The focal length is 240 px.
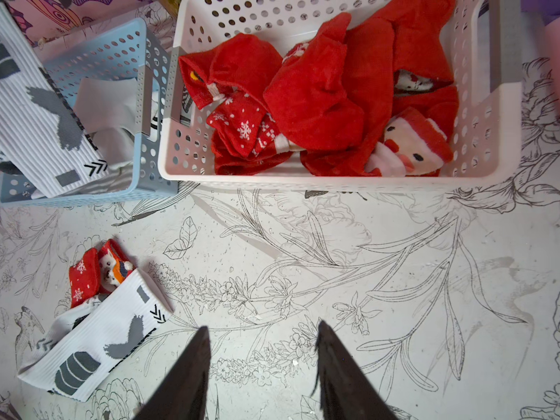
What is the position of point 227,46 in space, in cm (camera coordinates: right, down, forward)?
(-5.8, -16.7, 25.2)

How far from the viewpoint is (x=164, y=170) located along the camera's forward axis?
23.9 centimetres

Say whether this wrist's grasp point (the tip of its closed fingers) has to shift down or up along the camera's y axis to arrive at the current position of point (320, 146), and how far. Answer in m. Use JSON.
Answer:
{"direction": "up", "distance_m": 0.107}

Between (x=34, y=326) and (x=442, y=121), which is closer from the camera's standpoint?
(x=442, y=121)

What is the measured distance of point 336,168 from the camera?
0.707 feet

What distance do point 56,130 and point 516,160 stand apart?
16.15 inches

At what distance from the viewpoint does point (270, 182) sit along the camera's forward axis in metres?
0.205

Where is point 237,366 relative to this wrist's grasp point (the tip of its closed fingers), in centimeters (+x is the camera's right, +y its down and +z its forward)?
(-4.5, 12.6, 18.7)

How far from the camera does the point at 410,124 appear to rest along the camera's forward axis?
211mm

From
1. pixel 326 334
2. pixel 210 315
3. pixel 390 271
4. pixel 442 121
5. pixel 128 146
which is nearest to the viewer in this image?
pixel 326 334

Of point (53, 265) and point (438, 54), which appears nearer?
point (438, 54)

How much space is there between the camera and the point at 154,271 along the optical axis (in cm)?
33.4

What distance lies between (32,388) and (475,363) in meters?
0.645

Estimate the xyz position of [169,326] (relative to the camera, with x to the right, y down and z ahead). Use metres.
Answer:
(-0.153, 0.149, 0.317)

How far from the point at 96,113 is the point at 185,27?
0.167m

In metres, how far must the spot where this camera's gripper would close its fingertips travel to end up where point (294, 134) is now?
0.175

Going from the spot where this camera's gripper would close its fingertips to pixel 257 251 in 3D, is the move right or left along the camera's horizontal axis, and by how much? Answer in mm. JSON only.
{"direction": "left", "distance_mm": 22}

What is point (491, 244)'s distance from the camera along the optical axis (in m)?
0.228

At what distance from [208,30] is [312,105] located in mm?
195

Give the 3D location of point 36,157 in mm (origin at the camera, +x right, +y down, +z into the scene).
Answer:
(-275, -55, 244)

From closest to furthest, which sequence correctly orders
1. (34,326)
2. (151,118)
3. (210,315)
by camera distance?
(151,118) → (210,315) → (34,326)

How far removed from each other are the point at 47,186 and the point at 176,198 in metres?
0.145

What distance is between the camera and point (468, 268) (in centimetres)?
23.1

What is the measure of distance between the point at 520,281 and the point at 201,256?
1.069 ft

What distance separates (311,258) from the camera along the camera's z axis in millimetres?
271

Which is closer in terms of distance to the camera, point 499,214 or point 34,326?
point 499,214

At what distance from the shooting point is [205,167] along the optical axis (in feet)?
0.991
